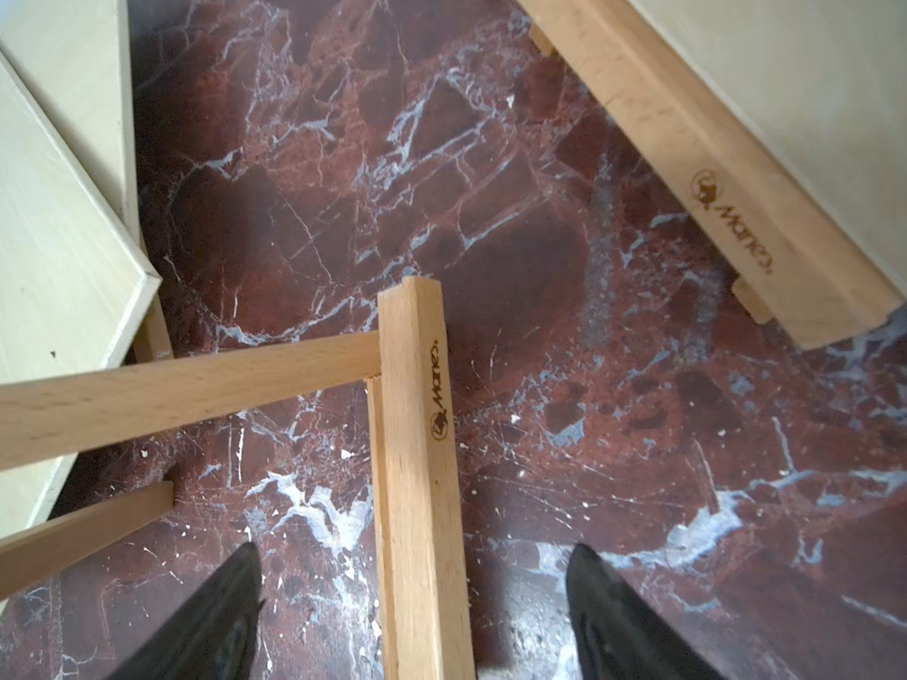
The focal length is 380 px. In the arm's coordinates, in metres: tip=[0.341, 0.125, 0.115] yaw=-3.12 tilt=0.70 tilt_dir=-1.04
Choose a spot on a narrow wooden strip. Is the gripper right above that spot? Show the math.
Narrow wooden strip: at (8, 574)
Spot straight below the gripper: (493, 477)
Error right in the image ≈ -0.197 m
Error up in the image ≈ -0.038 m
Image right, in the arm's axes = (cos(yaw), sin(yaw)) = (cos(-3.12), sin(-3.12)) = (-1.000, -0.022)
Image up, in the arm's axes = (-sin(yaw), cos(yaw)) = (0.022, -1.000)
Move = error right · image right + error up · image up = -0.197 · (-1.000, -0.022) + (-0.038) · (0.022, -1.000) = (0.196, 0.042) m
Goal = tip + move = (0.341, 0.125) + (0.196, 0.042) = (0.537, 0.167) m
Length of the move = √(0.196² + 0.042²) = 0.200 m
Lined up (within 0.02 m)? 0.200 ≥ 0.02, so no
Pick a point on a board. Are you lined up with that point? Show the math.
Board: at (27, 280)
Spot straight below the gripper: (493, 477)
Error right in the image ≈ -0.300 m
Error up in the image ≈ 0.107 m
Image right, in the arm's axes = (cos(yaw), sin(yaw)) = (cos(-3.12), sin(-3.12)) = (-1.000, -0.022)
Image up, in the arm's axes = (-sin(yaw), cos(yaw)) = (0.022, -1.000)
Move = error right · image right + error up · image up = -0.300 · (-1.000, -0.022) + 0.107 · (0.022, -1.000) = (0.302, -0.100) m
Goal = tip + move = (0.341, 0.125) + (0.302, -0.100) = (0.643, 0.025) m
Length of the move = √(0.302² + (-0.100)²) = 0.318 m
Lined up (within 0.02 m)? 0.318 ≥ 0.02, so no
